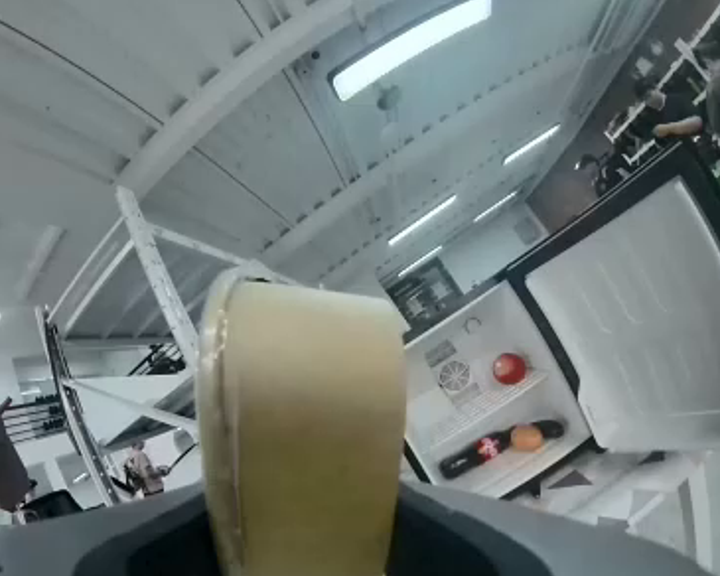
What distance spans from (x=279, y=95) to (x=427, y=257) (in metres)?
4.675

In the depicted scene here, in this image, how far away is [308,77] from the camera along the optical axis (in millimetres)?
1792

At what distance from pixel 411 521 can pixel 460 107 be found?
3.922 m

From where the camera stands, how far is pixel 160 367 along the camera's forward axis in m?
5.549

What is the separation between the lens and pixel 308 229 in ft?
10.842

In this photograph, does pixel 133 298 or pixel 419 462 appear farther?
pixel 133 298

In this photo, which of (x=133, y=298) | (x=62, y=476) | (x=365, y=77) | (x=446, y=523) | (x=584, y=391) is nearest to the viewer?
(x=446, y=523)

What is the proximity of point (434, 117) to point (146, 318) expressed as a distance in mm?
3316

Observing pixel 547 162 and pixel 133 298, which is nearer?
pixel 133 298

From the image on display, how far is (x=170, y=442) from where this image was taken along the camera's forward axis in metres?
3.633

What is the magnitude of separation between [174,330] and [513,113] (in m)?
4.701

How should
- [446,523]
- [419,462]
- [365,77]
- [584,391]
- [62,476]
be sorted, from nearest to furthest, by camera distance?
[446,523]
[584,391]
[419,462]
[365,77]
[62,476]

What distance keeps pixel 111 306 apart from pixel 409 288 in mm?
5505

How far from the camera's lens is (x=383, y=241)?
5347 millimetres

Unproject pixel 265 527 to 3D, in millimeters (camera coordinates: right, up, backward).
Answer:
(-23, -62, -59)

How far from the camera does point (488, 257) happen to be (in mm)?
5900

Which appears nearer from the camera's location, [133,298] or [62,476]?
[133,298]

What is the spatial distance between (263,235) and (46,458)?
5955 millimetres

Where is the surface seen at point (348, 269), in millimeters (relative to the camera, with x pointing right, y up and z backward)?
(-212, 345, -5467)

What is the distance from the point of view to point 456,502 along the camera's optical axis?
0.221 ft

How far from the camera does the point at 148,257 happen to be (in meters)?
0.625

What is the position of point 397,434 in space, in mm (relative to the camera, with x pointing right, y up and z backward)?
(11, -39, -75)

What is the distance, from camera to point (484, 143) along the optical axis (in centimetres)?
408.2
